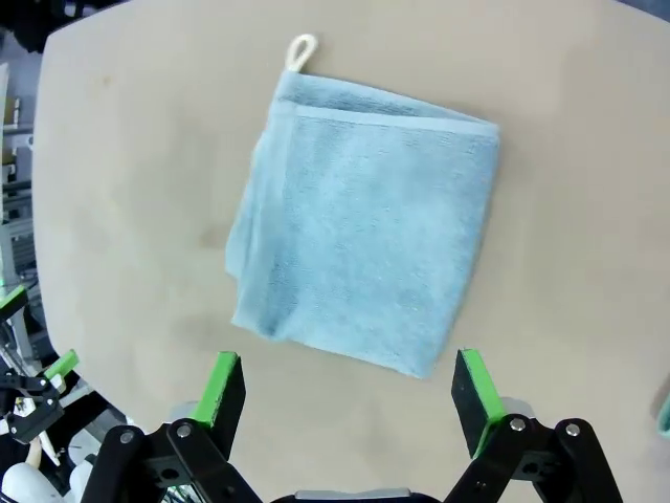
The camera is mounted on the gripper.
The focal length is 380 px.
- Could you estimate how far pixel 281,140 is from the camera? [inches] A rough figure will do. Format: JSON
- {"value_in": 11}
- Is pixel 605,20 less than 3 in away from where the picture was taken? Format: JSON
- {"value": false}
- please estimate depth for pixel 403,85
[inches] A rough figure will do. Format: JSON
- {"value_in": 9}
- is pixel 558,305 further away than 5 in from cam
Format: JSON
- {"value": true}
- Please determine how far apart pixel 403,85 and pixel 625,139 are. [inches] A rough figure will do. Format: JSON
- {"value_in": 6}
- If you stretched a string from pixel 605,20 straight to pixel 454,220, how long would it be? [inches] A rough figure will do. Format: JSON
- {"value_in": 7}
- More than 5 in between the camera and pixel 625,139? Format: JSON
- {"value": true}
